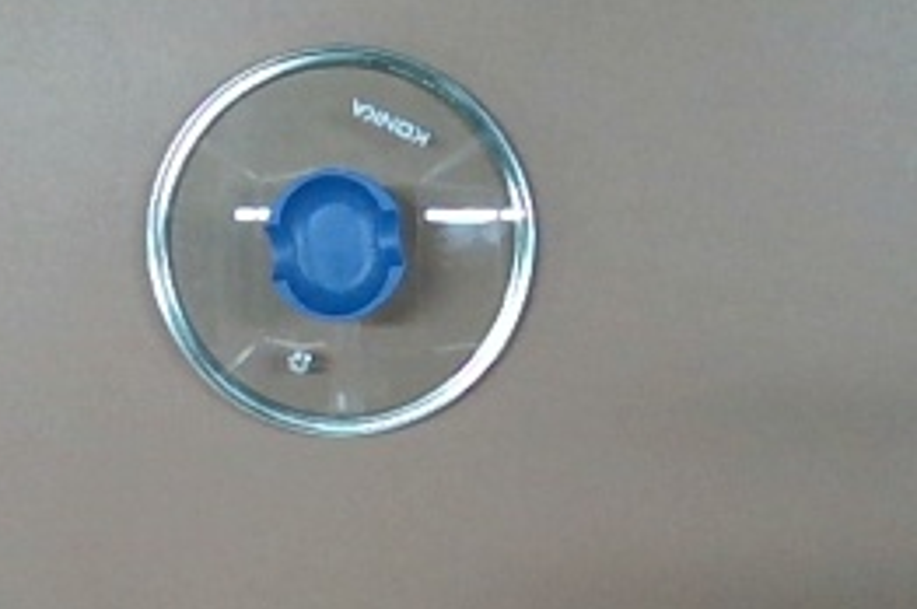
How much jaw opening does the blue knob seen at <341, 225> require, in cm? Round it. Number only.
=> 5
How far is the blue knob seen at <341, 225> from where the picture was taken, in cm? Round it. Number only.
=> 55
